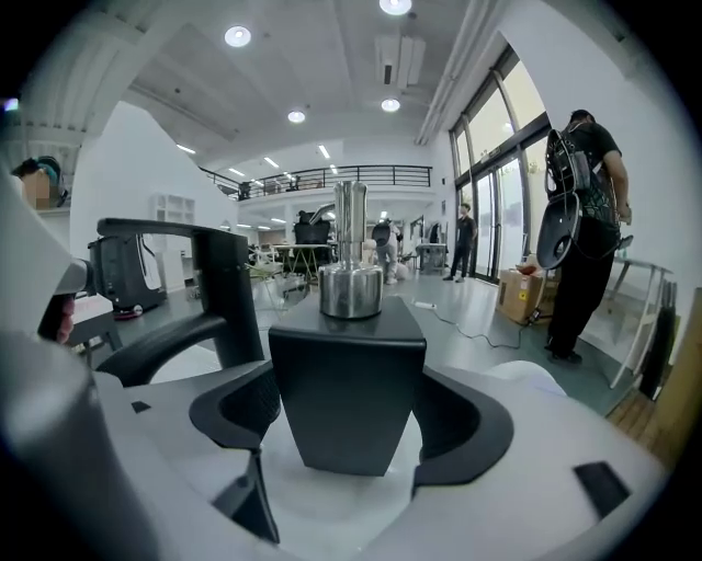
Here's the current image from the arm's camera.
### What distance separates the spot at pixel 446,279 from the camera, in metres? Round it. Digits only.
3.16

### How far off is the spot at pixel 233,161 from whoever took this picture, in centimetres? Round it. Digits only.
504

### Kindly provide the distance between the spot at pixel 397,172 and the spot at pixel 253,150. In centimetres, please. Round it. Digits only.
543

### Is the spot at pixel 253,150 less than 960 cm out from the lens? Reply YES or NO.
YES.

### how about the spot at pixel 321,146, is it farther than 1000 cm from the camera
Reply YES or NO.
NO.

